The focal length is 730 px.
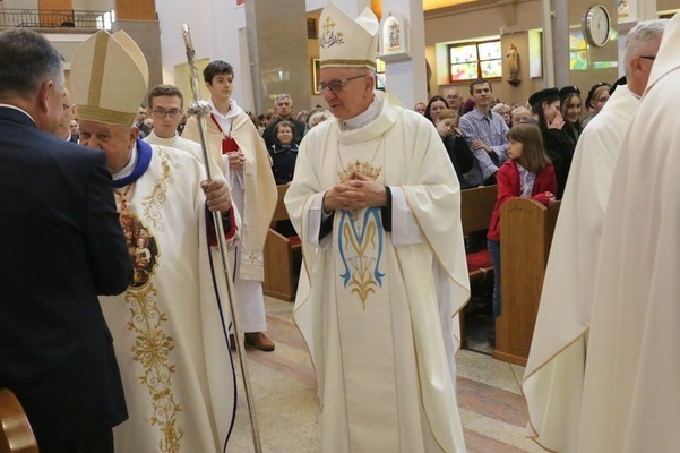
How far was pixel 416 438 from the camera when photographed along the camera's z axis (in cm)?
281

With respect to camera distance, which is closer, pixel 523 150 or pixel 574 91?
pixel 523 150

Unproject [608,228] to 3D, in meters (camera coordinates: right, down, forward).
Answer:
(0.53, 0.00, 1.48)

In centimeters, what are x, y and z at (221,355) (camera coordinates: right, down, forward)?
(-44, 47, 269)

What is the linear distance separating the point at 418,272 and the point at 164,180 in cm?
105

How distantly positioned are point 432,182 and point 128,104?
1.23m

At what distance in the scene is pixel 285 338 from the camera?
5240mm

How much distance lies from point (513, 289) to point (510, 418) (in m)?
1.03

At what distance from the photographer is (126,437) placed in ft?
8.23

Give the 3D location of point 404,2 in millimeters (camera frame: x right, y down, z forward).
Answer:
(1414, -4909, 16107)

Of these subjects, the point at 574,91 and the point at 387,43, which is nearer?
the point at 574,91

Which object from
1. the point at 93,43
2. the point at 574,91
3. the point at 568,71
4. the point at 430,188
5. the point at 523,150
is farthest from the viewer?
the point at 568,71

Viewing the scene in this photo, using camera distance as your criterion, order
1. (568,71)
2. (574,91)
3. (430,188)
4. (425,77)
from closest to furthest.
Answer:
(430,188) → (574,91) → (568,71) → (425,77)

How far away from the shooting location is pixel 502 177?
4.72 metres

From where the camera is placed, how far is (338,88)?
2.99 meters

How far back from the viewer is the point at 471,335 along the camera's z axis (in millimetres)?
5196

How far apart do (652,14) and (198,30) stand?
11824 millimetres

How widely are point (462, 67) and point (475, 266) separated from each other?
1556 cm

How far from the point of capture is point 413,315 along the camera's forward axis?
288cm

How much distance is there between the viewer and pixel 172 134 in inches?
168

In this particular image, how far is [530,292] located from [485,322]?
3.55ft

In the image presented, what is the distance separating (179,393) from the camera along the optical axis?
8.55 feet

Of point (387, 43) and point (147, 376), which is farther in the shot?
point (387, 43)
